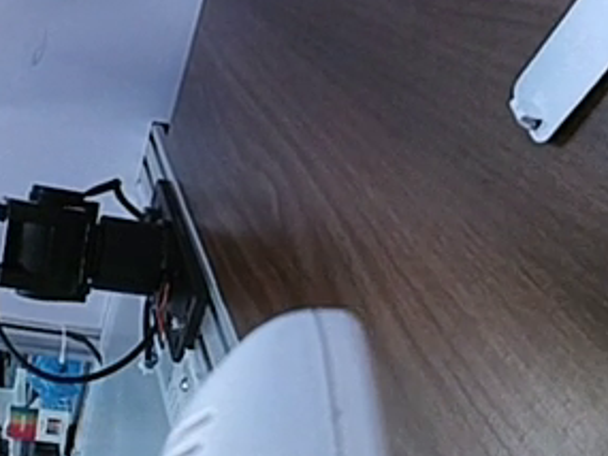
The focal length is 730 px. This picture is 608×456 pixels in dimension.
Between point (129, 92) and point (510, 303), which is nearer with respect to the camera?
point (510, 303)

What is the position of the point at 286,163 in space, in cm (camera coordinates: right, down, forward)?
(-1.0, -3.8, 42.0)

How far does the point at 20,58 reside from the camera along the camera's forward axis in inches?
26.53

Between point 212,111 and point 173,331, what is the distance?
177mm

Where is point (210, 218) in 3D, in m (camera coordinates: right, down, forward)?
(-0.071, -0.007, 0.543)

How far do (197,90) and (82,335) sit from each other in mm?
377

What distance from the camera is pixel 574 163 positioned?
0.692 ft

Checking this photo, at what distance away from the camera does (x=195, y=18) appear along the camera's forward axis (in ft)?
2.317

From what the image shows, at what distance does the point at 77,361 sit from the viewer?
855 mm

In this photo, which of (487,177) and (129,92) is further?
(129,92)

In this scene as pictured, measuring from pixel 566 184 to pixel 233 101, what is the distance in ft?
1.146

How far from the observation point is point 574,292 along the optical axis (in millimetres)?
206

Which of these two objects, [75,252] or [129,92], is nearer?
[75,252]

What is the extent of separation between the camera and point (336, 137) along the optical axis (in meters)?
0.365

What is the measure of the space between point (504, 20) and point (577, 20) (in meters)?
0.042

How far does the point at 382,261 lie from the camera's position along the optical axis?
1.010ft

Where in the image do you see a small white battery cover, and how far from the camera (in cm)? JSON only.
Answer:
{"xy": [583, 47], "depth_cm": 20.5}

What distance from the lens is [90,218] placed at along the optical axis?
1.831 ft
